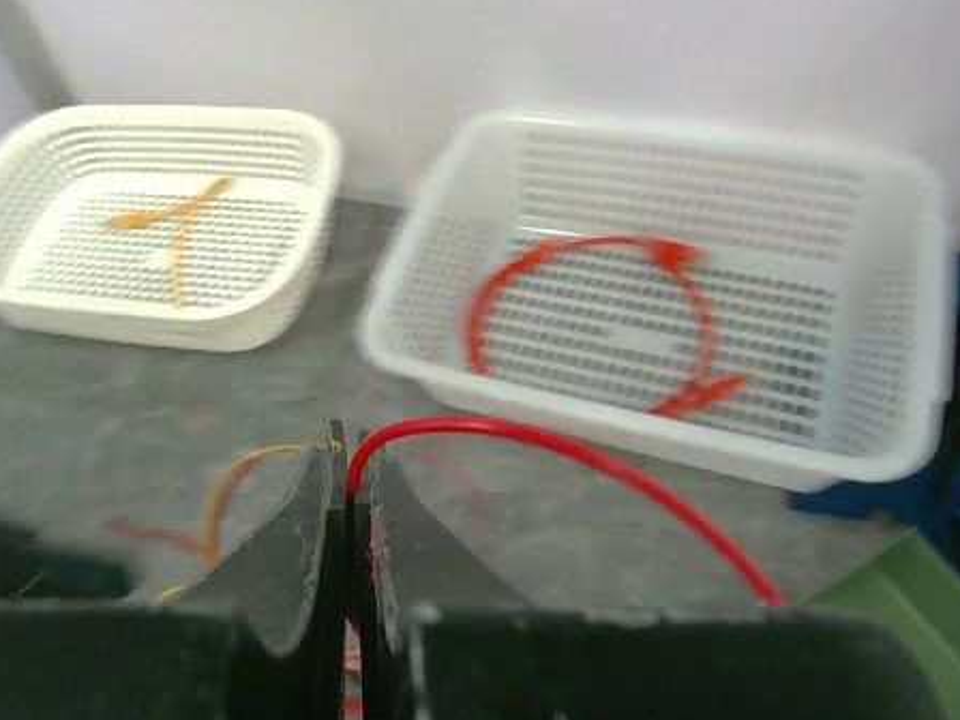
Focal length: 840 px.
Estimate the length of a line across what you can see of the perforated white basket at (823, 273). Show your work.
Physical size ~ 35.8 cm
Edge pixels: (390, 249), (950, 338)
Size in pixels = sqrt((950 - 390)**2 + (338 - 249)**2) = 567 px
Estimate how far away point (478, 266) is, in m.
0.70
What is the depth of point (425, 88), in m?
0.70
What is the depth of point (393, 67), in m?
0.70
